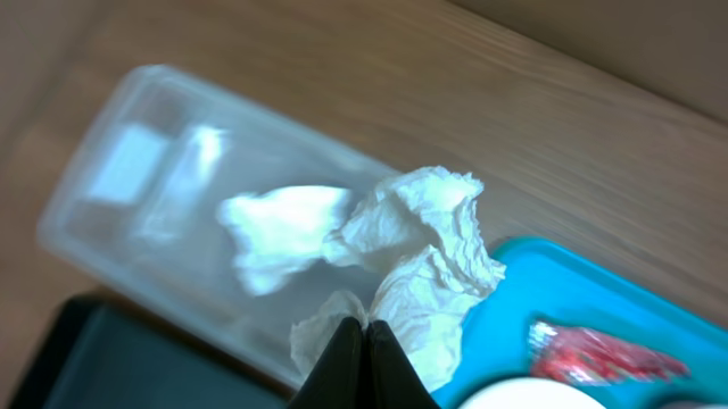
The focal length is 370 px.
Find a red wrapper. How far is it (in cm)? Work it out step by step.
Location: (582, 357)
Endpoints: (604, 384), (611, 336)
Apparent span = √((611 - 604)² + (384 - 336)²) = 49 px
Physical span ≈ 4.6 cm
Depth = focal length × physical span / apparent span = 370 × 4.6 / 49 = 34.7 cm
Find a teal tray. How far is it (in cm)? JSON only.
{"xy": [557, 288], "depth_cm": 37.5}
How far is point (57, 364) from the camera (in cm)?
39.3
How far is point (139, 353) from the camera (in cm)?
40.4
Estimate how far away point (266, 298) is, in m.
0.40
